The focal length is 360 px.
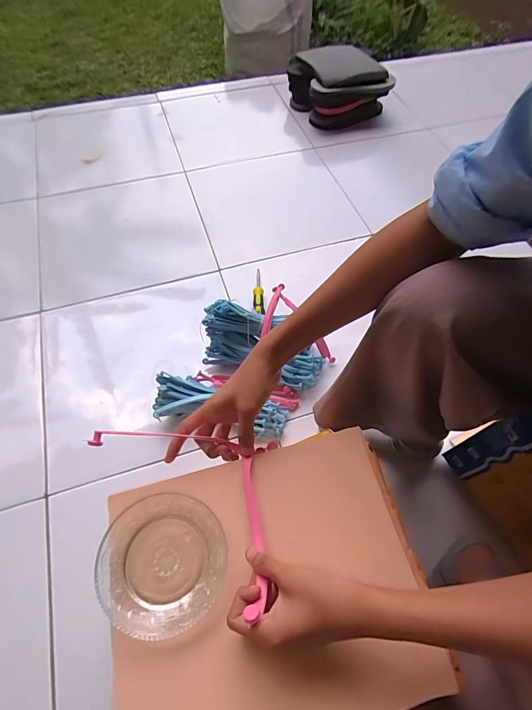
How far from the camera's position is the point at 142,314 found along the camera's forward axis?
2.462 feet

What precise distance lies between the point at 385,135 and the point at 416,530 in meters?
1.113

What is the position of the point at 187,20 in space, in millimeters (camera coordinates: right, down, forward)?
(-414, -1775, 2000)

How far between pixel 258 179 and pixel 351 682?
1161mm

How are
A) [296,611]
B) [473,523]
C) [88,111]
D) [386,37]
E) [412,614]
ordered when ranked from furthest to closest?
[386,37] > [88,111] > [473,523] > [296,611] > [412,614]

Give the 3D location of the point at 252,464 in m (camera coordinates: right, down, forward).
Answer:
(-0.015, 0.117, 0.382)

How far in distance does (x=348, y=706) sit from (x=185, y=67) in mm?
2366

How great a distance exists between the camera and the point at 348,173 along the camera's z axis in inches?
44.11

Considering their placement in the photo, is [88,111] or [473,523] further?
[88,111]

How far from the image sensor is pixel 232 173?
1.063m

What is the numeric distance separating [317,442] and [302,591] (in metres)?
0.153

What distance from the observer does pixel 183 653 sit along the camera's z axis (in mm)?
301

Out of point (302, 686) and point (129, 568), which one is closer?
point (302, 686)

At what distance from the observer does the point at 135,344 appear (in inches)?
28.85

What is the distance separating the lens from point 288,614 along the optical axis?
10.60 inches

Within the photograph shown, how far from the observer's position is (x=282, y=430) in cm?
65.1

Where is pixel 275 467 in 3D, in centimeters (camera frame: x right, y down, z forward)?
(1.0, 12.4, 38.9)

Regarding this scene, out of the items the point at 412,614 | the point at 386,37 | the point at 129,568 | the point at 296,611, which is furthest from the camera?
the point at 386,37

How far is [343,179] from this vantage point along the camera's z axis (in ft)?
3.694

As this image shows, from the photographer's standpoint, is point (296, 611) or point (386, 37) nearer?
point (296, 611)

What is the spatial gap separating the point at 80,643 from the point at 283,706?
41.0 cm

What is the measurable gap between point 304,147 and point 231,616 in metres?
1.128

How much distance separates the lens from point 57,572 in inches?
22.19
